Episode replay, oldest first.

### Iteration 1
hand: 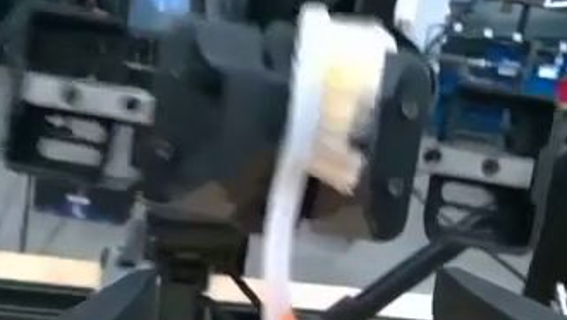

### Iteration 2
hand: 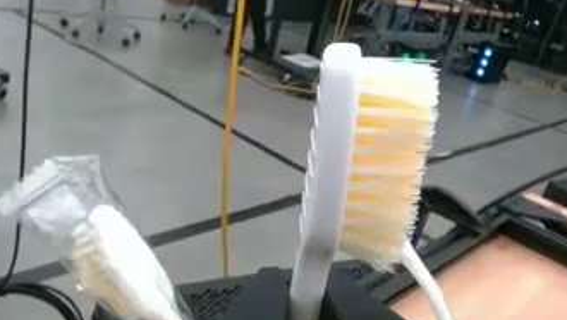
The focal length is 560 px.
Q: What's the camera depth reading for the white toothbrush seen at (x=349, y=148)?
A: 83 millimetres
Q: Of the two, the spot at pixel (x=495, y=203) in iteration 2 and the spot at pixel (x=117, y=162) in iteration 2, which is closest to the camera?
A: the spot at pixel (x=495, y=203) in iteration 2
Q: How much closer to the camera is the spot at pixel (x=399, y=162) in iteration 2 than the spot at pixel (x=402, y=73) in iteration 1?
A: 76 millimetres
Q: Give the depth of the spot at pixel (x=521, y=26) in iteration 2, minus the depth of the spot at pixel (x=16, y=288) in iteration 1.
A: 4796 millimetres
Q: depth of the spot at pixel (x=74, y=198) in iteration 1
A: 2952 millimetres
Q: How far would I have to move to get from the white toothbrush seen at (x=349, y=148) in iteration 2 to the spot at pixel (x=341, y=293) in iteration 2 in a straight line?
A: 25 millimetres
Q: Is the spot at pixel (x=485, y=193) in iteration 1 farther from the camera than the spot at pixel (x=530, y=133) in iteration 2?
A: no
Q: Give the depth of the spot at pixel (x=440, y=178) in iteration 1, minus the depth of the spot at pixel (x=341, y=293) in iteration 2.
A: 112 millimetres
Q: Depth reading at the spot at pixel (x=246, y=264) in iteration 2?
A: 1946 millimetres
